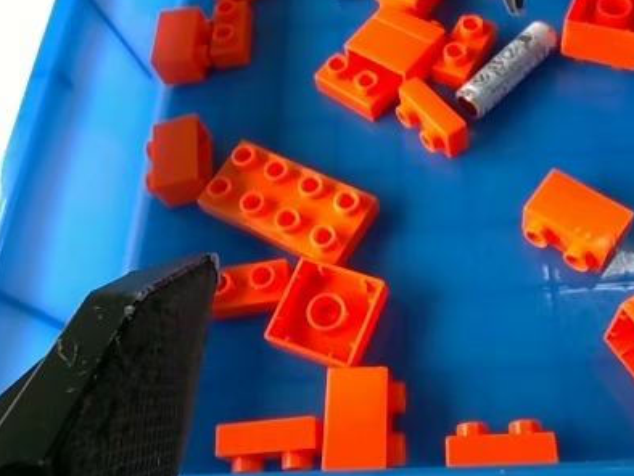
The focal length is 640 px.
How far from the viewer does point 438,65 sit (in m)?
0.23

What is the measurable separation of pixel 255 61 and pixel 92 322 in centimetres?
20.9

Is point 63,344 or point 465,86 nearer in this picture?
point 63,344

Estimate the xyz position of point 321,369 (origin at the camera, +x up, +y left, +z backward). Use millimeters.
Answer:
(-40, -1, -197)

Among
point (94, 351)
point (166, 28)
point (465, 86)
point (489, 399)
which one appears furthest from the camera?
point (166, 28)

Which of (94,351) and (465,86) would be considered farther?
(465,86)

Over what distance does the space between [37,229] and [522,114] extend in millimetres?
163

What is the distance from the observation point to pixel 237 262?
0.22 metres

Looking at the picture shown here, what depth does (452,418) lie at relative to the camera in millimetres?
182

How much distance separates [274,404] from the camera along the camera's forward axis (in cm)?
19.6

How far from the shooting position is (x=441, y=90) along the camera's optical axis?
0.769 feet

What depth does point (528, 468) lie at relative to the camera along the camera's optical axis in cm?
12.8

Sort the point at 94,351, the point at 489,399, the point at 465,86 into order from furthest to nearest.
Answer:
1. the point at 465,86
2. the point at 489,399
3. the point at 94,351

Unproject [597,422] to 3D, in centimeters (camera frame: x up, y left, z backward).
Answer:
(-5.2, -7.9, -17.3)

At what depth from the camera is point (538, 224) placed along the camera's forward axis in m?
0.19

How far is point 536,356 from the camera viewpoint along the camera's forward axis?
185mm

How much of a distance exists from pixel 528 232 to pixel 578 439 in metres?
0.06

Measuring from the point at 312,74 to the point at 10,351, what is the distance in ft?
0.48

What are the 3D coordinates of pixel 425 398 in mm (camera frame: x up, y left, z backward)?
(-47, -32, -186)

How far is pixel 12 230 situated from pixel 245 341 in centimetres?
7.5

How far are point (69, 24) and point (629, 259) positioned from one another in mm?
198

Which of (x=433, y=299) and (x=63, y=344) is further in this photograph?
(x=433, y=299)

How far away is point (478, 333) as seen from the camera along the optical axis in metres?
0.19
